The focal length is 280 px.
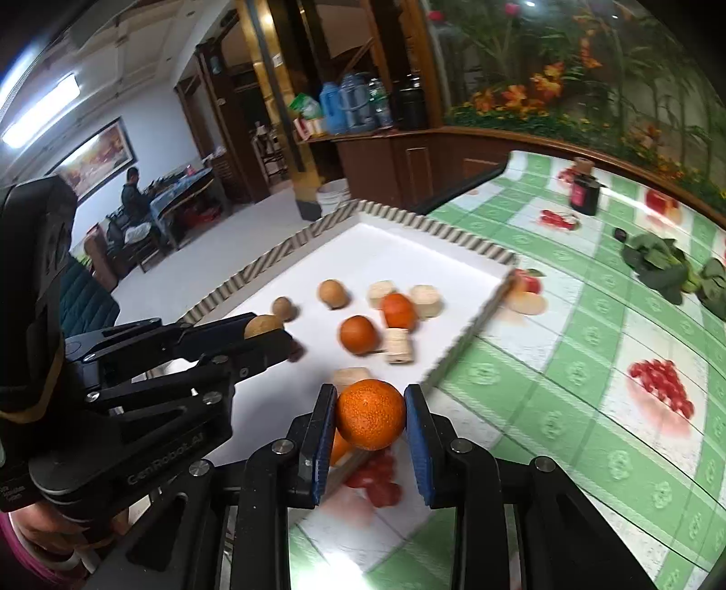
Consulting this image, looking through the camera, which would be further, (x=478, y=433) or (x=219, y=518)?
(x=478, y=433)

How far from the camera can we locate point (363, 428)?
10.6 cm

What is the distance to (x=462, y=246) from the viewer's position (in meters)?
0.274

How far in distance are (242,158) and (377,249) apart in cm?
362.4

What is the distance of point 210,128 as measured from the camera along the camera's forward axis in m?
3.173

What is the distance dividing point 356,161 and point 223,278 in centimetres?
135.2

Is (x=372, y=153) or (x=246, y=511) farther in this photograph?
(x=372, y=153)

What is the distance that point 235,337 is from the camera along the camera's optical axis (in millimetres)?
157

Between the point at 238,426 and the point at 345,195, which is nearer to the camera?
the point at 238,426

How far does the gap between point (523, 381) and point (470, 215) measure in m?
0.279

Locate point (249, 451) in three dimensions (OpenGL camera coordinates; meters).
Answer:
(-0.089, -0.099, -0.187)

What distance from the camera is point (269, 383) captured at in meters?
0.227

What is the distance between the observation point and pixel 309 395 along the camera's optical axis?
21.3 centimetres

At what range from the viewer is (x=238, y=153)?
9.245 feet

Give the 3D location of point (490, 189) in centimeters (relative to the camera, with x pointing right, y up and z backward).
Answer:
(23.0, 24.6, -43.6)

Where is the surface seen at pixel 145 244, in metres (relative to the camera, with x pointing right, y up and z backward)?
(-2.906, 1.033, -2.752)

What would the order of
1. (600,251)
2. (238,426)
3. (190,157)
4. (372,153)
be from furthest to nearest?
(190,157) → (372,153) → (600,251) → (238,426)

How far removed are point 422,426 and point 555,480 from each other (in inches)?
1.88

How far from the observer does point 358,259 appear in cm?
32.1

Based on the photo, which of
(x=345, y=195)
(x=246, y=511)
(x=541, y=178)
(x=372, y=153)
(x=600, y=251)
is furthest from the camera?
(x=345, y=195)

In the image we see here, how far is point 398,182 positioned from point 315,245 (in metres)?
1.244

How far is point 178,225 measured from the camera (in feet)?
9.775

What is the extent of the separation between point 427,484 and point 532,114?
54.44 inches
